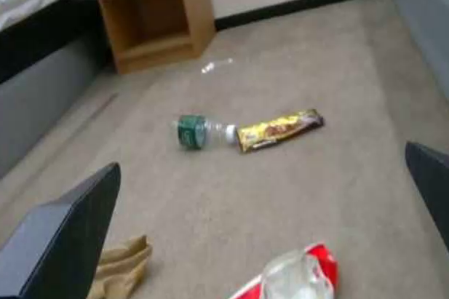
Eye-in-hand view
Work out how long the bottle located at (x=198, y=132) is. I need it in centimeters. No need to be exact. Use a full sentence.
The physical length of the bottle located at (x=198, y=132) comes to roughly 15 centimeters.
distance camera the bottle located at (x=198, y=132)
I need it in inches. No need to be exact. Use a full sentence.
The z-distance from the camera to the bottle located at (x=198, y=132) is 35 inches.
